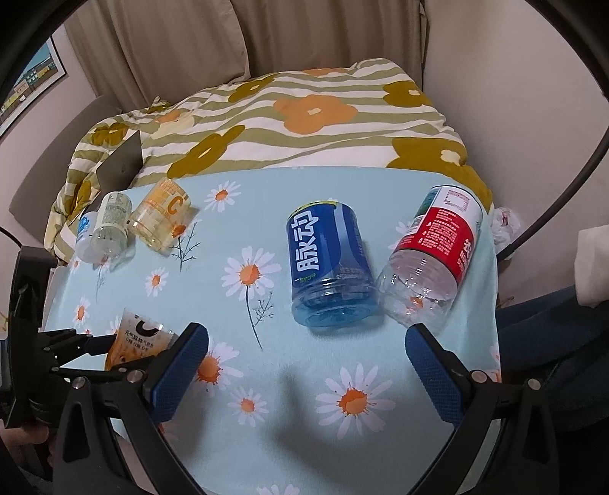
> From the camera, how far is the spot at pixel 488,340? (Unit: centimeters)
13.0 centimeters
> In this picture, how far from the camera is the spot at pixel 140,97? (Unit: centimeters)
106.9 centimeters
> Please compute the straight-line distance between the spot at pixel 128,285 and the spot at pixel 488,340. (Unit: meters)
0.405 meters
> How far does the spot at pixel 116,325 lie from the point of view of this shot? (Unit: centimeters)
22.7 centimeters
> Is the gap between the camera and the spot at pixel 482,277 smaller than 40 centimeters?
yes
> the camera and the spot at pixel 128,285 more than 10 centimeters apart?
yes
